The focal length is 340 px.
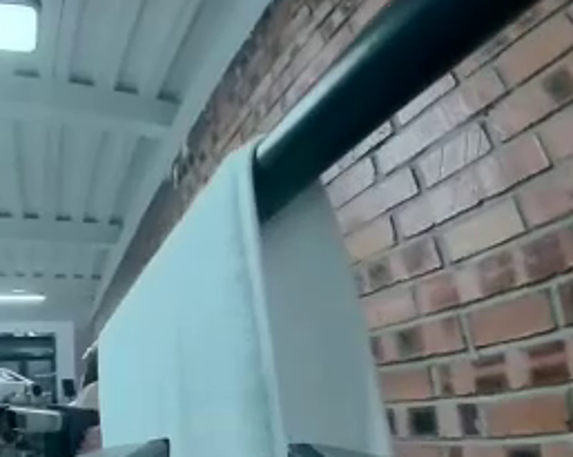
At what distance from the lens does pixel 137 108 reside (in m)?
1.615

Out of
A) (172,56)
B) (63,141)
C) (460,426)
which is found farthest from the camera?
(63,141)

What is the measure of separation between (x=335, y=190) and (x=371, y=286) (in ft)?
0.669

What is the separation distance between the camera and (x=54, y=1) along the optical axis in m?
1.070

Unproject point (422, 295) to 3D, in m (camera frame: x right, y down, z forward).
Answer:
(0.208, 0.096, 0.503)

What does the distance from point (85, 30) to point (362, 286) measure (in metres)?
1.533

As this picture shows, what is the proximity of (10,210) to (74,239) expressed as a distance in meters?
0.597

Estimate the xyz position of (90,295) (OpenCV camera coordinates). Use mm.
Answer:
(-2472, 810, 3771)

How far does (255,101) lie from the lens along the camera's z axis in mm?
963

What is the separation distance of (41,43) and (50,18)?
14.0 cm

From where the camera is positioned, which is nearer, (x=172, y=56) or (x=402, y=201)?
(x=402, y=201)

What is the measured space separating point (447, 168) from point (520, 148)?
10.9 cm

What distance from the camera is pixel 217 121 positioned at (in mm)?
1157

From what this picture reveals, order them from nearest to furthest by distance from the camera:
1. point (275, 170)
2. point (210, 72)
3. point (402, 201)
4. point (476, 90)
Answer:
point (275, 170) → point (476, 90) → point (402, 201) → point (210, 72)

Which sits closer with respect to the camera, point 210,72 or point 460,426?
point 460,426

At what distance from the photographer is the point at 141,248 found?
1850 millimetres

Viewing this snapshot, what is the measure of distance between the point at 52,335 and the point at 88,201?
345.3 cm

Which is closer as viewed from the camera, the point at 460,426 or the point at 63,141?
the point at 460,426

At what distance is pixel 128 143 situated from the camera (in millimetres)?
1964

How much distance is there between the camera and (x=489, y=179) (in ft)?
1.465

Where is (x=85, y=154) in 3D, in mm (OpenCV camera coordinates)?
(-1253, -507, 1928)

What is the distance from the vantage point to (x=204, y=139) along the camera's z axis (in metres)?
1.241

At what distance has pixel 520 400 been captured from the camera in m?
0.362
